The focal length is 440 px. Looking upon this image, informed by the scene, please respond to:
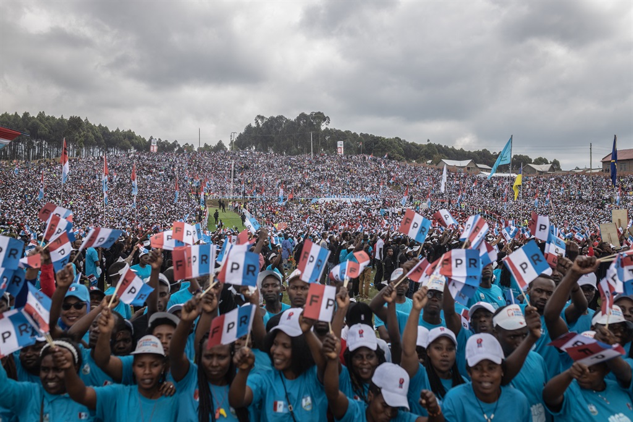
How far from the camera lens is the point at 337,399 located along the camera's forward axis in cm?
298

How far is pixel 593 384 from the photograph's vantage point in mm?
2953

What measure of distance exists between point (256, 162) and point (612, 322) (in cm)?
6443

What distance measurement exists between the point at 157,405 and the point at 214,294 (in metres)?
0.81

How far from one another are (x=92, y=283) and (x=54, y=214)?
4.68 meters

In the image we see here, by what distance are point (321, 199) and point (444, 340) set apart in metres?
45.3

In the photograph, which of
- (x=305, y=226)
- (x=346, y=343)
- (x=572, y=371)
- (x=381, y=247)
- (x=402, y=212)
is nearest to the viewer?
(x=572, y=371)

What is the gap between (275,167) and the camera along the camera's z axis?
6462cm

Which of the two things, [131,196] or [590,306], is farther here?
[131,196]

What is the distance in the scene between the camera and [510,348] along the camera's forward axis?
346cm

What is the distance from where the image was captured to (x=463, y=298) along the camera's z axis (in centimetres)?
400

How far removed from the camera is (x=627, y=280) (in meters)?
3.92

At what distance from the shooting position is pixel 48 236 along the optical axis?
15.9 feet

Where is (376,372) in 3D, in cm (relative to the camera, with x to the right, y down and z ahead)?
(41, 111, 301)

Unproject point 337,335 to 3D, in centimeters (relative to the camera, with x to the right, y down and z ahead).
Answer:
(16, 96, 337)

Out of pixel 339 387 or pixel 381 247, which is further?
pixel 381 247

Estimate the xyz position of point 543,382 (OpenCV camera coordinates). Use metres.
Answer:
(1.71, 1.29, 3.32)

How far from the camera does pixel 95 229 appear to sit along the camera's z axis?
5008 millimetres

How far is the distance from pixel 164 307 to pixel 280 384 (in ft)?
6.63

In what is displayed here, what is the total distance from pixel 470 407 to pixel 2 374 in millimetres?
3084

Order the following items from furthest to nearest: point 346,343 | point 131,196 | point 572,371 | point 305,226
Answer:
1. point 131,196
2. point 305,226
3. point 346,343
4. point 572,371

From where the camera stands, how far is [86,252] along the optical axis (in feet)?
31.0

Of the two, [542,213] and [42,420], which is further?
[542,213]
